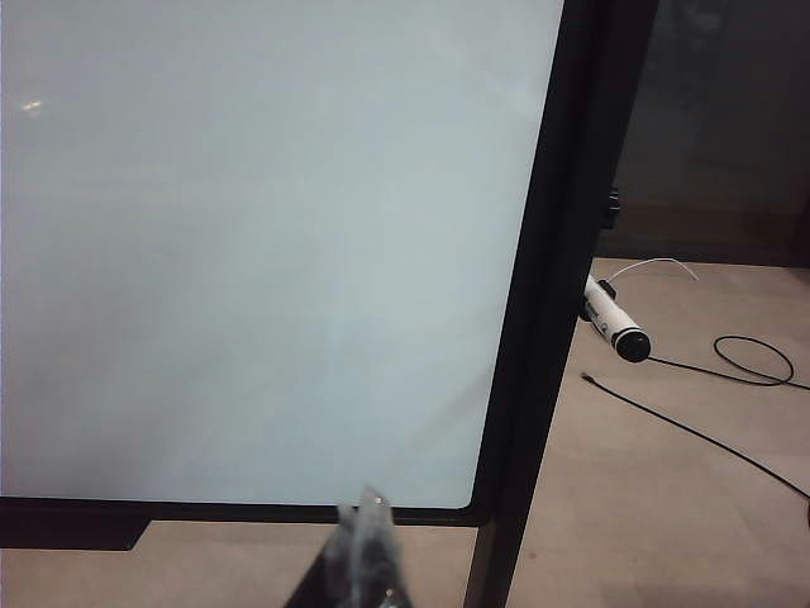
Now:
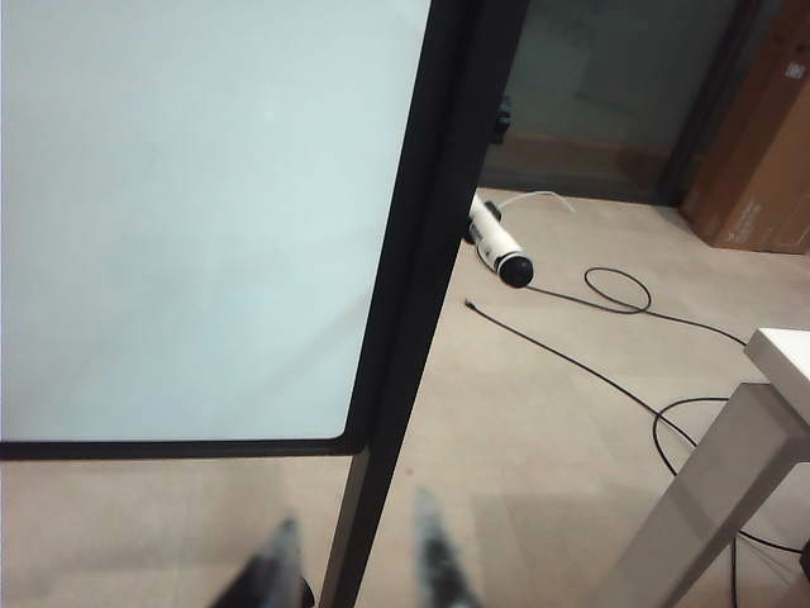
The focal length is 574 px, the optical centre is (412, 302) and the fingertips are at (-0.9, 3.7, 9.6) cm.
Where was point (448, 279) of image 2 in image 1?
[567, 353]
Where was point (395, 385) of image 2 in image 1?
[519, 456]
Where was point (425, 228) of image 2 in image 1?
[543, 308]
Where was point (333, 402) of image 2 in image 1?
[457, 473]
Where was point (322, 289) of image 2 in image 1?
[447, 367]
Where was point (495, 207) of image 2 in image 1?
[609, 285]
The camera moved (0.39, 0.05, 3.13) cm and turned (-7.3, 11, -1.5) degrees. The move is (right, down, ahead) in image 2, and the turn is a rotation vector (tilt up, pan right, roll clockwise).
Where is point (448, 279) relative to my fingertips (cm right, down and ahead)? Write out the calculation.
Match in image 1: (567, 353)
Lens distortion: small
Without the rotation = (567, 353) rotated by (7.3, -11, 1.5) degrees = (452, 282)
Parallax in x = 452 - 448 = 4 px, too small to triangulate
Depth by eye ≈ 29.6 cm
Right of the camera = (x - centre x) · depth / focal length = (448 - 412) · 29.6 / 574 = 1.9 cm
Down from the camera = (y - centre y) · depth / focal length = (279 - 302) · 29.6 / 574 = -1.2 cm
Offset = (right, down, depth) - fingertips = (1.9, -1.2, 29.6) - (-0.9, 3.7, 9.6) = (2.8, -4.9, 20.0) cm
If I closed now, would that point be between the fingertips? no
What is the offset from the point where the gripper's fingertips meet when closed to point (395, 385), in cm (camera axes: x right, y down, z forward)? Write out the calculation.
Match in image 1: (519, 456)
Lens distortion: small
Without the rotation = (519, 456) rotated by (7.3, -11, 1.5) degrees = (403, 379)
Parallax in x = 403 - 395 = 8 px, too small to triangulate
Depth by eye ≈ 33.7 cm
Right of the camera = (x - centre x) · depth / focal length = (395 - 412) · 33.7 / 574 = -1.0 cm
Down from the camera = (y - centre y) · depth / focal length = (385 - 302) · 33.7 / 574 = 4.9 cm
Offset = (right, down, depth) - fingertips = (-1.0, 4.9, 33.7) - (-0.9, 3.7, 9.6) = (-0.1, 1.2, 24.1) cm
If I closed now, would that point be between the fingertips? no
